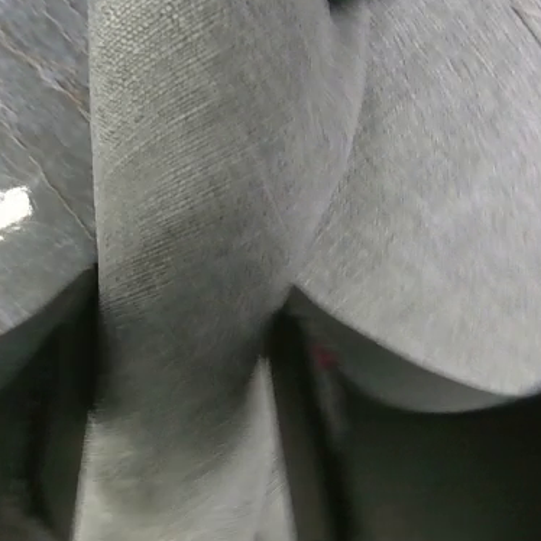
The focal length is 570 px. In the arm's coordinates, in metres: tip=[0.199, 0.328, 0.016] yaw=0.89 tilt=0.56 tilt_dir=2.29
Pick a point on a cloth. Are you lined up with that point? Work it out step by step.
Cloth: pixel (424, 154)
Where the gripper would land: (181, 284)
Error right in the image ≈ 0.065 m
Error up in the image ≈ 0.032 m
Image right, in the arm's axes = (cos(yaw), sin(yaw)) = (cos(0.89), sin(0.89)) = (0.629, 0.777)
Image up, in the arm's axes = (-sin(yaw), cos(yaw)) = (-0.777, 0.629)
Move = error right × image right + error up × image up = 0.065 × (0.629, 0.777) + 0.032 × (-0.777, 0.629) = (0.016, 0.071) m
New position = tip + move = (0.199, 0.328) + (0.016, 0.071) = (0.215, 0.399) m
Length of the move = √(0.016² + 0.071²) = 0.073 m
Lined up (within 0.02 m)? 0.073 ≥ 0.02, so no
